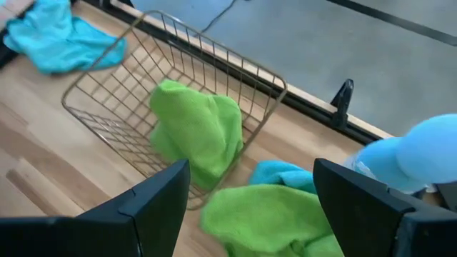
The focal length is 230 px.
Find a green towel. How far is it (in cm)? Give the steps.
Position in the image: (197, 132)
Edges: (151, 97), (234, 156)
Size in pixels = sqrt((234 - 151)**2 + (156 - 97)**2) = 102 px
Actual size ~ 16.1 cm
Distance from the camera = focal length * actual size / size in pixels = 230 * 16.1 / 102 = 36.3 cm
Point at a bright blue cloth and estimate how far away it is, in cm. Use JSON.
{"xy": [62, 43], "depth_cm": 52.8}
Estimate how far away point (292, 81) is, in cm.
144.9
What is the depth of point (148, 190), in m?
0.07
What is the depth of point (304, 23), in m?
1.60
